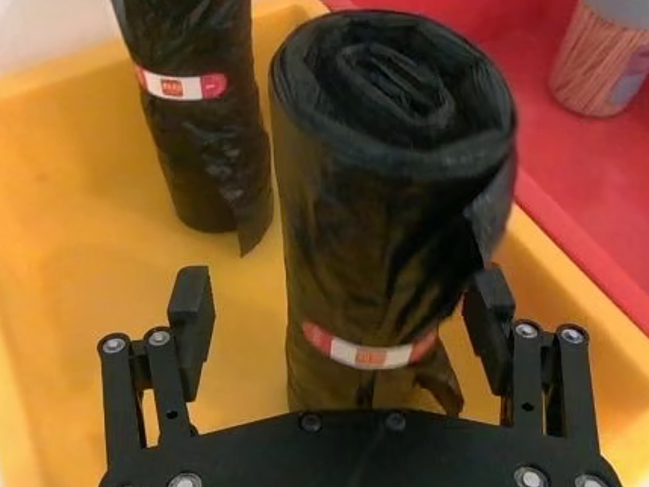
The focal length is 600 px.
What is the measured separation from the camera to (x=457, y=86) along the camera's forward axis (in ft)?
0.36

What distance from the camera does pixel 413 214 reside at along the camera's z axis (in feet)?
0.35

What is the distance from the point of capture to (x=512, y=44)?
36.6cm

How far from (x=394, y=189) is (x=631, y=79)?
0.883 ft

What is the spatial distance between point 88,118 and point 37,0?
2.11 inches

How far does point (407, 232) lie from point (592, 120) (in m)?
0.27

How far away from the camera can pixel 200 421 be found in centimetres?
24.0

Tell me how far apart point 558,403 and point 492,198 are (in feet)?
0.20

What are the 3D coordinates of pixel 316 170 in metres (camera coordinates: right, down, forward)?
(-0.001, -0.014, 0.109)

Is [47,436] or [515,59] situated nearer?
[47,436]

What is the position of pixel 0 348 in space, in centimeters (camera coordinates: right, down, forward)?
(-9.9, 3.2, 18.1)

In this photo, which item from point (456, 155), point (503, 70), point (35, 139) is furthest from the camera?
point (503, 70)

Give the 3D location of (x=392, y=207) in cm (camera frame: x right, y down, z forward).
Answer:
(1.2, -0.6, 10.7)

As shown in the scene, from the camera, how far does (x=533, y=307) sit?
7.96 inches

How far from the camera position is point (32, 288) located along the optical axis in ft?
0.84

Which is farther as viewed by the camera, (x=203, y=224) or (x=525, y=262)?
(x=203, y=224)

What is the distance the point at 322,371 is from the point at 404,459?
0.211ft

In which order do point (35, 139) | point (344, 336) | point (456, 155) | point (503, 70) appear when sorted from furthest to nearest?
1. point (503, 70)
2. point (35, 139)
3. point (344, 336)
4. point (456, 155)

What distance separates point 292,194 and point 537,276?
0.11 m

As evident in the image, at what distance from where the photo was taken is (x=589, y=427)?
5.05 inches

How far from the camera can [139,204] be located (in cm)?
29.0

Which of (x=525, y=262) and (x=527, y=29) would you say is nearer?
(x=525, y=262)

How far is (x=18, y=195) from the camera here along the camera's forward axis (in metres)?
0.27
